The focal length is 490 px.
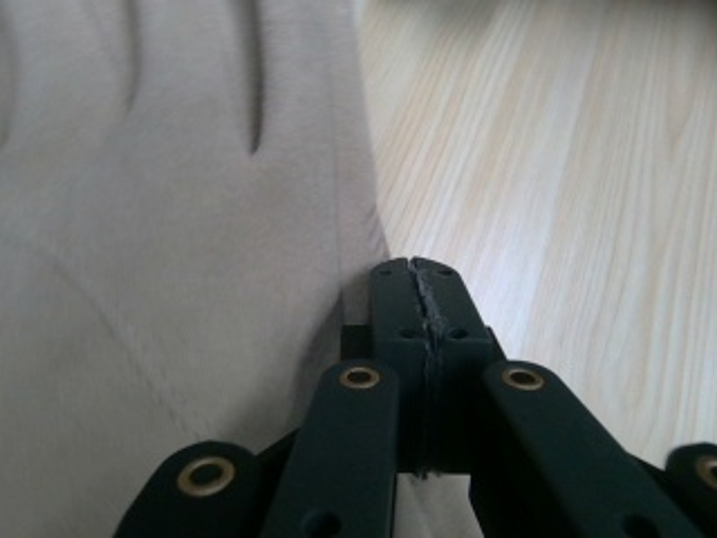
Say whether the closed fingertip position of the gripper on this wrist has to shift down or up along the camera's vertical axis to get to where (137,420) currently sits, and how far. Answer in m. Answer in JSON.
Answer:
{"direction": "down", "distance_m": 0.024}

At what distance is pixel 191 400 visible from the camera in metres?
0.11

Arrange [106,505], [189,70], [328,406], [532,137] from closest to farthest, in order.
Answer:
[328,406], [106,505], [189,70], [532,137]

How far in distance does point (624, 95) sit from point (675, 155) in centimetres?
3.0

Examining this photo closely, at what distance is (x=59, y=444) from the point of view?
0.319 ft

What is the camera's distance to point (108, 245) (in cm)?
11.3

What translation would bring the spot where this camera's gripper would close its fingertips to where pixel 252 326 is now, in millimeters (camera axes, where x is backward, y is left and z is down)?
(-2, 37, 6)

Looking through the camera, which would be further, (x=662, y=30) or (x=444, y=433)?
(x=662, y=30)

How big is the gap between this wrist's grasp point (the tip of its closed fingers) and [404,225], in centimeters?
3.0

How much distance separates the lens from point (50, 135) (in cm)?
11.9

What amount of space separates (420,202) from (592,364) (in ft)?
0.22

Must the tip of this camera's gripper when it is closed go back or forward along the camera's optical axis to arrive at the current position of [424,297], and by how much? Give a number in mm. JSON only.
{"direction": "back", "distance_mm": 21}

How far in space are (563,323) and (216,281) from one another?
0.10 metres

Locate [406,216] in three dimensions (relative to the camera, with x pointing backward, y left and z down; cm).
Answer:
(-13.8, -1.4, -1.5)

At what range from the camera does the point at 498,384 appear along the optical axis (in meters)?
0.07

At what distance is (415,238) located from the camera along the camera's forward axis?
135 mm

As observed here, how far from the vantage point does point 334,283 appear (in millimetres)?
124

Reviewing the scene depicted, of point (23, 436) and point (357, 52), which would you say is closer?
point (23, 436)

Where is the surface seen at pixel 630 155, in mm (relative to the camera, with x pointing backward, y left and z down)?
(-171, -97, -40)

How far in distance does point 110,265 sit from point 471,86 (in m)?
0.12

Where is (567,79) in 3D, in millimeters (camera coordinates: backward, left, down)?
(-176, -77, -69)

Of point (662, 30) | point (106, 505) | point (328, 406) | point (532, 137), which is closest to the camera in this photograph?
point (328, 406)

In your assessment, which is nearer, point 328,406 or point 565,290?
point 328,406

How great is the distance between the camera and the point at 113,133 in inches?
4.85

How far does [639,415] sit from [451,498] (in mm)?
74

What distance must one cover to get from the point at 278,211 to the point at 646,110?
0.486ft

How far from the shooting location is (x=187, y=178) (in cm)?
12.4
